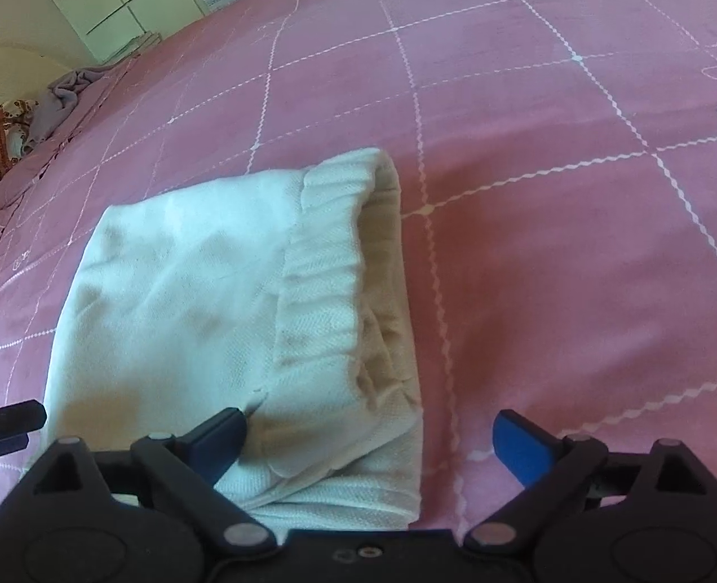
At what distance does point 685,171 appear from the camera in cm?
17.8

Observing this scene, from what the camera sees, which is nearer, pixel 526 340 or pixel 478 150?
pixel 526 340

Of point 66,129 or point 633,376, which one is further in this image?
point 66,129

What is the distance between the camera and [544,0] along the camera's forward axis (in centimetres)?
33.9

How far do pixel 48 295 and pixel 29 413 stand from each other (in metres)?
0.238

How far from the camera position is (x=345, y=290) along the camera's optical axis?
141mm

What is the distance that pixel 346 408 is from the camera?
0.126 meters

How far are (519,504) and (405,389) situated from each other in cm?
8.5

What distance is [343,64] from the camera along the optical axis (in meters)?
0.381

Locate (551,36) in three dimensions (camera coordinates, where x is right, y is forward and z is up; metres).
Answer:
(0.169, 0.297, 0.231)

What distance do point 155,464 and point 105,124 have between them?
0.819 meters

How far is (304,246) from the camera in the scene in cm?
17.0

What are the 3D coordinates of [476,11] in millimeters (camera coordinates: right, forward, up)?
(121, 362, 300)

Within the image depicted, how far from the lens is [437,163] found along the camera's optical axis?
0.830ft

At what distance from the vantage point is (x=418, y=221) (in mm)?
230

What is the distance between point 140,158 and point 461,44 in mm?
389

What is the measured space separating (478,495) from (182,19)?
1931 mm

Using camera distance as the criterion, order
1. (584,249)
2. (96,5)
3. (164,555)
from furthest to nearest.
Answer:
(96,5) → (584,249) → (164,555)

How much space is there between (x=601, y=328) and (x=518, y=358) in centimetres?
3.9

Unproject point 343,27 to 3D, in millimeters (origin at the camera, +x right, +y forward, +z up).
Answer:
(-20, 443, 324)

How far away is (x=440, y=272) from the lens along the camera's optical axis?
20.4 cm

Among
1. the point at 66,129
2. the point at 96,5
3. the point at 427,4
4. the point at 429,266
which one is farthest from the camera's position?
the point at 96,5

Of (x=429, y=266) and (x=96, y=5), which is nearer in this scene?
(x=429, y=266)
